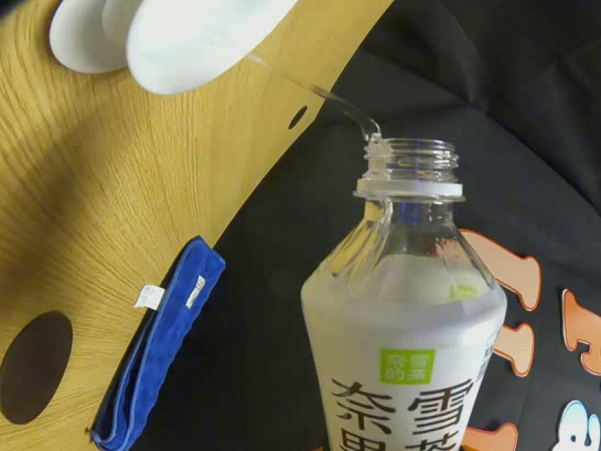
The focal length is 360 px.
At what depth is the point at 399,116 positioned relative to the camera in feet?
2.466

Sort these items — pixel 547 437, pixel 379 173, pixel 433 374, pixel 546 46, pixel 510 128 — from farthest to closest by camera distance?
1. pixel 510 128
2. pixel 546 46
3. pixel 547 437
4. pixel 379 173
5. pixel 433 374

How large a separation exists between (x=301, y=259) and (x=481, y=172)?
1.614 feet

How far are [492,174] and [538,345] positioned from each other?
470 millimetres

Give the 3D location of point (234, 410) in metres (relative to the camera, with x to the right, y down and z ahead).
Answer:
(-0.112, 0.293, 0.449)

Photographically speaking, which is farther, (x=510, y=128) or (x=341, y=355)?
(x=510, y=128)

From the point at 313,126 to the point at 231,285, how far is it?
40.2 cm

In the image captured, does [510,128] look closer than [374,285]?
No

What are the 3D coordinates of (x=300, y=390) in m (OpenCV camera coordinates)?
(-0.010, 0.273, 0.476)

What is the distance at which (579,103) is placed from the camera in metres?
0.661

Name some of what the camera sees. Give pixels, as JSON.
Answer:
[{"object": "water bottle", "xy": [403, 364]}, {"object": "coaster", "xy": [34, 367]}]

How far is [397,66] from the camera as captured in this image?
0.781m

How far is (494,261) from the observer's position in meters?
0.662

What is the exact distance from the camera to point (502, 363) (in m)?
0.547

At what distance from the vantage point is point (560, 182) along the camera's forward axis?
2.745 feet

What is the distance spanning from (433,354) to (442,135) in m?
0.801

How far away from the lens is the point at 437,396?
69 millimetres

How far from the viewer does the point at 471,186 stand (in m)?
0.722
